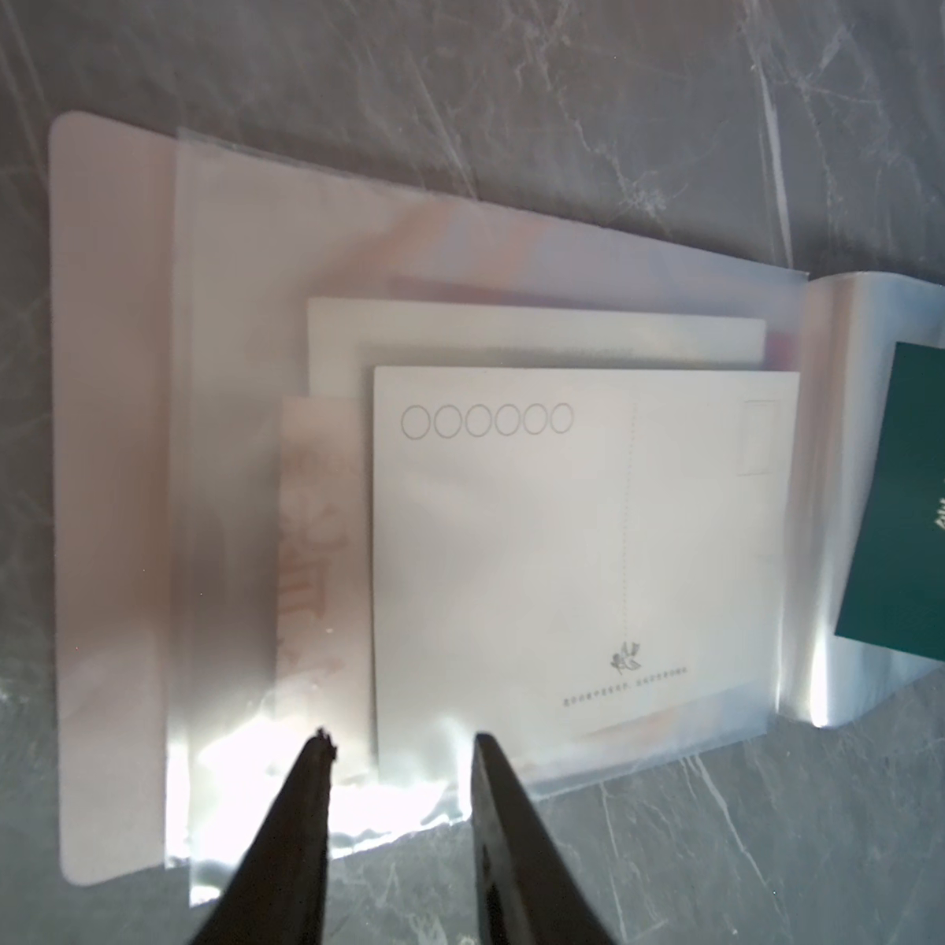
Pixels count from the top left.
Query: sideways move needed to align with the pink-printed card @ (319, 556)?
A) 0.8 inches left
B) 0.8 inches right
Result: A)
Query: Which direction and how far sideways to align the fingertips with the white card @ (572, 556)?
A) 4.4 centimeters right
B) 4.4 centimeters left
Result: A)
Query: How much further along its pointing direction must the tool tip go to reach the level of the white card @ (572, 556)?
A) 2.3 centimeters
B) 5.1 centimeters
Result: B)
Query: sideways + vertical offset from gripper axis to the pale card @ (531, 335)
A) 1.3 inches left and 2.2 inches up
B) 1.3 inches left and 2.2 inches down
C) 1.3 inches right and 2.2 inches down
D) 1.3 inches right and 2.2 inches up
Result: D)
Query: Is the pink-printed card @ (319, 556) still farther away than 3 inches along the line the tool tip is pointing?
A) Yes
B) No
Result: B)
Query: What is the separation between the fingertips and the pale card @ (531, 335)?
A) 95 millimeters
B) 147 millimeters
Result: A)
